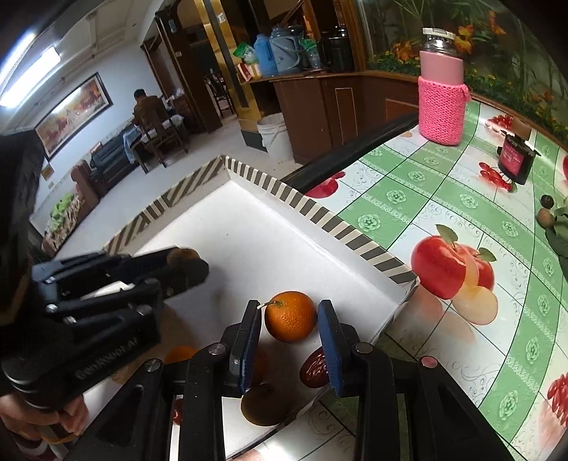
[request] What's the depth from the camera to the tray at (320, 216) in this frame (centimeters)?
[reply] ~15.1 cm
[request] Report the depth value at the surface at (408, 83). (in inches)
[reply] ~28.1 in
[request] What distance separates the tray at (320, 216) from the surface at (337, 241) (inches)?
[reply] ~0.8 in
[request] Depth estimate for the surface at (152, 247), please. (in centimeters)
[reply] ~20.9 cm
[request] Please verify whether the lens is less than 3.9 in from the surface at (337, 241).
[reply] no
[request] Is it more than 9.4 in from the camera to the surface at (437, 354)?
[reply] no
